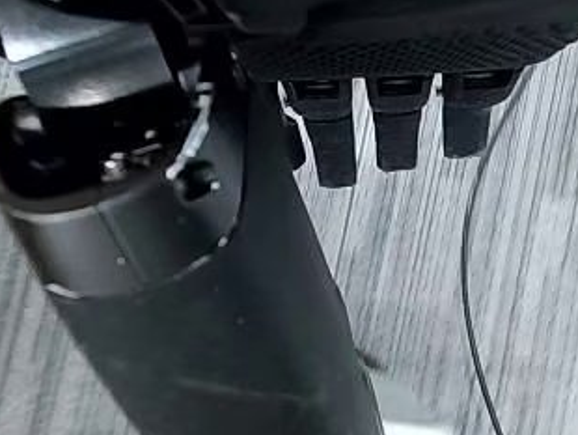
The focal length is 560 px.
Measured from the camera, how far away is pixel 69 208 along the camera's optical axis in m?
0.074

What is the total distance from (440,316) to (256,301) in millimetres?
517

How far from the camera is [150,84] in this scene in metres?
0.073

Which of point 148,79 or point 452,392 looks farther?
point 452,392

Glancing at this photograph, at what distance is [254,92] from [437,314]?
0.529m

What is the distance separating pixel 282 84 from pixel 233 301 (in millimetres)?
34

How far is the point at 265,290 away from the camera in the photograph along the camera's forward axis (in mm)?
87

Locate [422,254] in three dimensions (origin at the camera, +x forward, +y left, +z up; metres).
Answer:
(0.576, -0.139, -0.039)

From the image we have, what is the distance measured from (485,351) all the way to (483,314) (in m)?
0.038

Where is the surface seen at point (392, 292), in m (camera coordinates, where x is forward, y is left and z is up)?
(0.577, -0.108, -0.077)

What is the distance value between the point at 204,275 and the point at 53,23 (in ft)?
0.119

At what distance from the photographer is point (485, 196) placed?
572 mm

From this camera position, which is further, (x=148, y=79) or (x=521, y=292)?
(x=521, y=292)

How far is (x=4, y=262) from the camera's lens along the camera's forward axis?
0.623 m

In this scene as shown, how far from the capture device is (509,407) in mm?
557

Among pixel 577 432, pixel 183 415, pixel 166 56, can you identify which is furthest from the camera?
pixel 577 432

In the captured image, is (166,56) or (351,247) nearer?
(166,56)

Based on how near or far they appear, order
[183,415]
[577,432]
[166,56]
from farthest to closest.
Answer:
[577,432]
[183,415]
[166,56]

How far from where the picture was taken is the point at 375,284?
1.900ft

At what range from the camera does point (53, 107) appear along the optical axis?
0.245 feet

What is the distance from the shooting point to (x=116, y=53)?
0.231 feet

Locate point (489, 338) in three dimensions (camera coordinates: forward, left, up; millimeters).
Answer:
(562, -205, -124)
